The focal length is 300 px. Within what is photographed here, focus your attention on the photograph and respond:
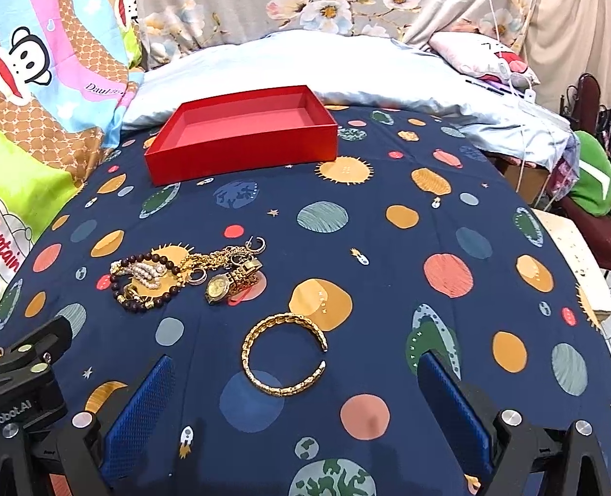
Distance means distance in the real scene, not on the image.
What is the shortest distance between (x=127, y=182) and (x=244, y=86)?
0.345m

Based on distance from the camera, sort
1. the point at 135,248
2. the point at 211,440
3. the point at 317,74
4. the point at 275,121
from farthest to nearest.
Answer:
the point at 317,74 → the point at 275,121 → the point at 135,248 → the point at 211,440

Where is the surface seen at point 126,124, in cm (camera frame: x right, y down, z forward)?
(-37.2, -26.9, 51.2)

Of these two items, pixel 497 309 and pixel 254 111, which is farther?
pixel 254 111

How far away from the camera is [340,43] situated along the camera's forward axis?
3.316 feet

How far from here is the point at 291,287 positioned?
23.3 cm

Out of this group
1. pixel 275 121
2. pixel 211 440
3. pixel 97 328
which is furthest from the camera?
pixel 275 121

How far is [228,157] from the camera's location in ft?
1.137

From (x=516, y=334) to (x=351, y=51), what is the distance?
1.109 m

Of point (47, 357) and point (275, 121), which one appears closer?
point (47, 357)

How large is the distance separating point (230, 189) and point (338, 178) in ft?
0.409

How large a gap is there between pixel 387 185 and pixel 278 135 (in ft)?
0.454

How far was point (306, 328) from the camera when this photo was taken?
0.207 m

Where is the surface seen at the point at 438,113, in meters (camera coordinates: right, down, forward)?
(0.285, -0.293, 0.556)

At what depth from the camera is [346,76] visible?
634 mm

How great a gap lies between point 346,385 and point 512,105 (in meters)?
0.880

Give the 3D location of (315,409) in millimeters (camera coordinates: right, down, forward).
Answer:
(7, 98, 165)

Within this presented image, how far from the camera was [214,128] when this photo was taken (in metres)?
0.485

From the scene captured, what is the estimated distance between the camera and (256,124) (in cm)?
48.5

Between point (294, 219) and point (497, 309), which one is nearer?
point (497, 309)

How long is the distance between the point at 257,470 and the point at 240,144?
0.325 meters

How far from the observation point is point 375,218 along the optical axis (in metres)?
0.291

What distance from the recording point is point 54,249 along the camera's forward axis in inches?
11.05
